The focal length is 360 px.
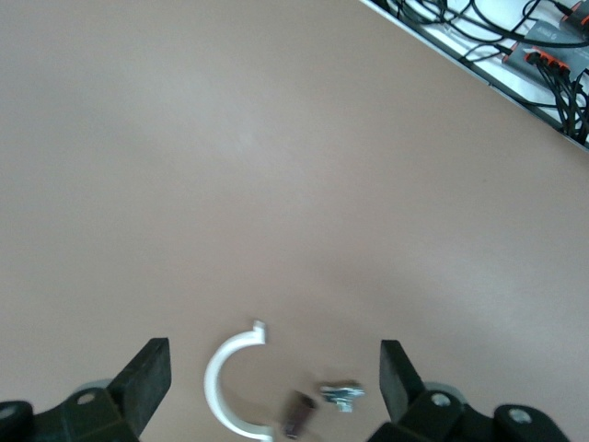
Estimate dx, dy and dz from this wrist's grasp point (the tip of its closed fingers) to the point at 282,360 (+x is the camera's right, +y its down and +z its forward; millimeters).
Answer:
(-13, 153, 401)

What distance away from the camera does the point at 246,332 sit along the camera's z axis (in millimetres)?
565

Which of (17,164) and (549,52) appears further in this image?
(17,164)

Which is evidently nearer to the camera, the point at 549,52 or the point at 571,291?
the point at 549,52

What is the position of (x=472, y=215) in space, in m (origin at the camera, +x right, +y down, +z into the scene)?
(0.264, -0.015, 0.536)

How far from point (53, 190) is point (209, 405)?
42.9cm

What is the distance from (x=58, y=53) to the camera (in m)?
0.554

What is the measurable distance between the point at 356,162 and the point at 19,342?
2.043 ft

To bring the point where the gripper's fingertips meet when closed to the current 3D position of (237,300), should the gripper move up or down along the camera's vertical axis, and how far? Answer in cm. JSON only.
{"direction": "down", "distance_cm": 5.7}

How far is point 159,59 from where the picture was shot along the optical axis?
546mm

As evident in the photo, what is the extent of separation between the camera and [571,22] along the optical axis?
48.9cm

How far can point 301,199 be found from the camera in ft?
1.797

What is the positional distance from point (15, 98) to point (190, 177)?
30.8cm

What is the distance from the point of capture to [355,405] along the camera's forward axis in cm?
56.4

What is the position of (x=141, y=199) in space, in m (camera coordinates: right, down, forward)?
(-0.246, -0.040, 0.561)

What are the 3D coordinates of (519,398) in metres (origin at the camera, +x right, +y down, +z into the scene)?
(0.346, 0.270, 0.550)

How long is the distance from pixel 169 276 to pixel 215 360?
150 mm

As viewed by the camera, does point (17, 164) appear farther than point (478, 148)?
Yes

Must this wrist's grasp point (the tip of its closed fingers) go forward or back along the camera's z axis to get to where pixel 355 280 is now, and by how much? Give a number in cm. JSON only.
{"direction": "forward", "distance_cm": 38.7}

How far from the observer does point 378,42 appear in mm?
526

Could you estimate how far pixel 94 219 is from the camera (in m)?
0.567

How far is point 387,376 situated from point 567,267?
1.781 feet

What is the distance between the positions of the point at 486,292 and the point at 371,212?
215 millimetres

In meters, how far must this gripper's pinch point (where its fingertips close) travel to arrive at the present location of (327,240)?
0.391

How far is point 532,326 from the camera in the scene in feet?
1.778
